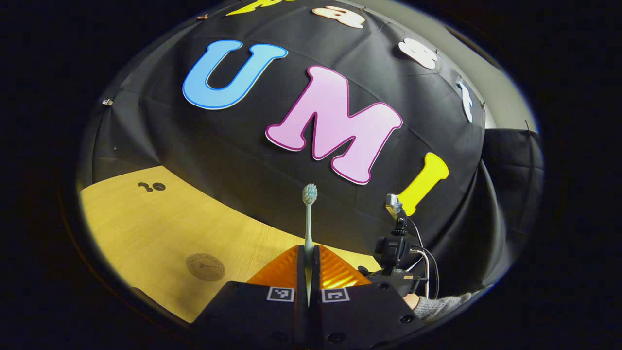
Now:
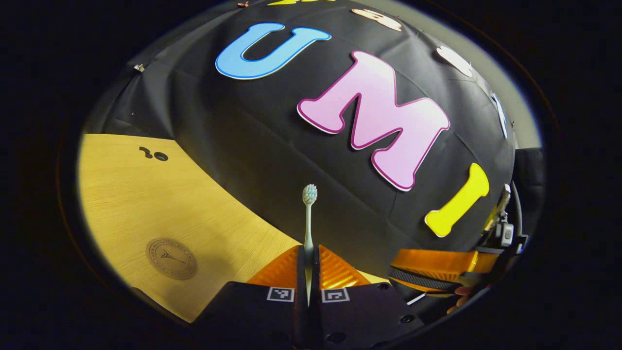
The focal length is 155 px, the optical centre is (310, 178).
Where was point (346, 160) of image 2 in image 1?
[311, 169]
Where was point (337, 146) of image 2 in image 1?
[302, 159]
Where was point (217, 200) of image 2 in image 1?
[217, 212]
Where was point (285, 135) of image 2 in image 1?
[260, 155]
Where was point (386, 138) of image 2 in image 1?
[341, 147]
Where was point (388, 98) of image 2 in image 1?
[341, 111]
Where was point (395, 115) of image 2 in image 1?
[348, 125]
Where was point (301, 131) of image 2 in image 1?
[272, 152]
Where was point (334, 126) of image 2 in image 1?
[297, 145]
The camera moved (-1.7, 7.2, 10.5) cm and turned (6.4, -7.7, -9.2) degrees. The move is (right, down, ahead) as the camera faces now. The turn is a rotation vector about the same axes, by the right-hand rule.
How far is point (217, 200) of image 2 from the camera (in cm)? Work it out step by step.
Same point in image 1: (217, 212)
Lens distortion: too large to triangulate
Depth ≈ 39.4 cm
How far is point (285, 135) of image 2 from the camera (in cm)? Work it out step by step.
Same point in image 1: (260, 155)
Lens distortion: too large to triangulate
Depth ≈ 35.0 cm
